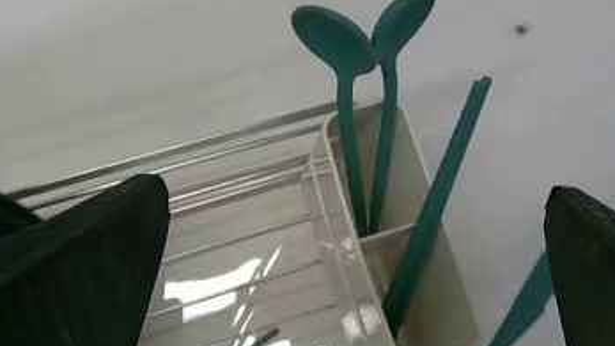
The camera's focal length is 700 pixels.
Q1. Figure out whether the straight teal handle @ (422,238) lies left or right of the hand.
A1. right

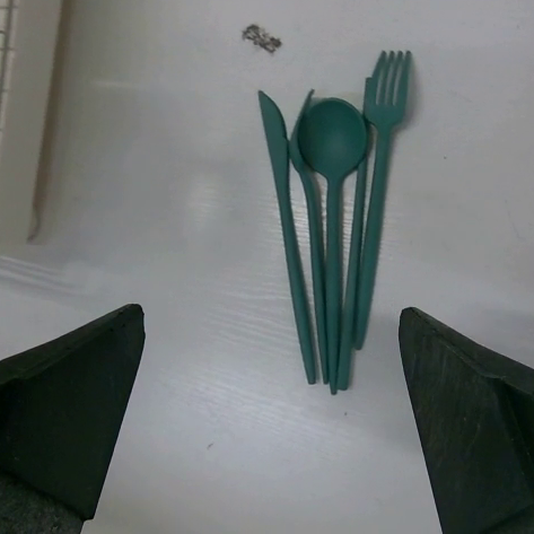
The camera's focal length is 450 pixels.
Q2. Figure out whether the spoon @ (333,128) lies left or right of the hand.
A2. right

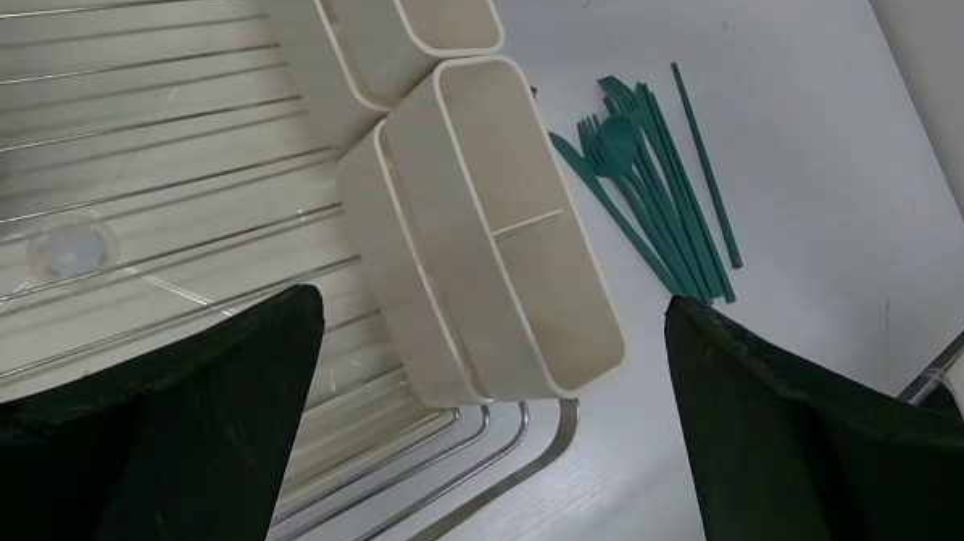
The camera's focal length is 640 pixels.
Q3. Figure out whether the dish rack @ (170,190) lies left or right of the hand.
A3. left

